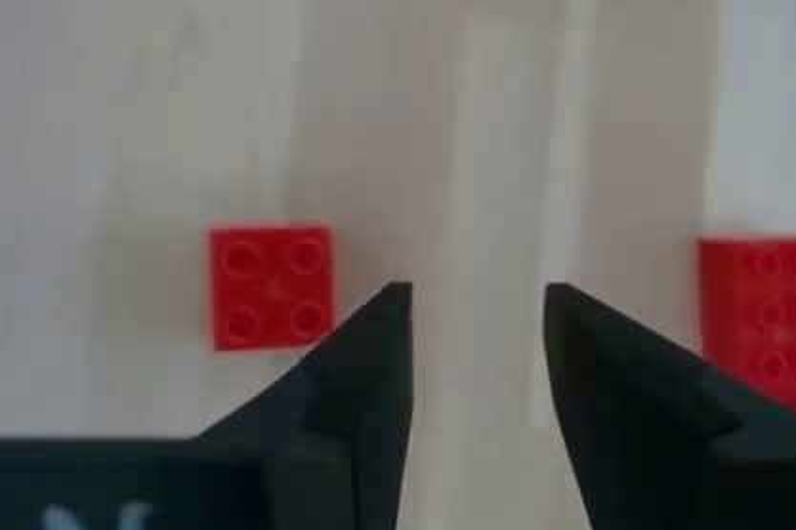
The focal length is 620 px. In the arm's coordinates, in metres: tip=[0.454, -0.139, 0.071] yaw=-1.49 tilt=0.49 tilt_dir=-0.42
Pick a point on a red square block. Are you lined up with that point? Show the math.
Red square block: at (272, 286)
Spot straight below the gripper: (378, 299)
Gap right in the picture ≈ -0.032 m
Gap up in the picture ≈ 0.005 m
Picture right, in the arm's axes = (cos(yaw), sin(yaw)) = (cos(-1.49), sin(-1.49)) = (0.081, -0.997)
Picture up, in the arm's axes = (-sin(yaw), cos(yaw)) = (0.997, 0.081)
Move = gap right * picture right + gap up * picture up = -0.032 * (0.081, -0.997) + 0.005 * (0.997, 0.081) = (0.002, 0.032) m
Goal = tip + move = (0.454, -0.139) + (0.002, 0.032) = (0.456, -0.107) m
Distance to move = sqrt(0.002^2 + 0.032^2) = 0.032 m
Lined up (within 0.02 m)? 0.032 >= 0.02, so no
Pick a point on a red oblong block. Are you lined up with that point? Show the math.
Red oblong block: at (760, 326)
Spot straight below the gripper: (378, 299)
Gap right in the picture ≈ 0.121 m
Gap up in the picture ≈ -0.009 m
Picture right, in the arm's axes = (cos(yaw), sin(yaw)) = (cos(-1.49), sin(-1.49)) = (0.081, -0.997)
Picture up, in the arm's axes = (-sin(yaw), cos(yaw)) = (0.997, 0.081)
Move = gap right * picture right + gap up * picture up = 0.121 * (0.081, -0.997) + (-0.009) * (0.997, 0.081) = (0.001, -0.121) m
Goal = tip + move = (0.454, -0.139) + (0.001, -0.121) = (0.455, -0.260) m
Distance to move = sqrt(0.001^2 + (-0.121)^2) = 0.121 m
Lined up (within 0.02 m)? 0.121 >= 0.02, so no
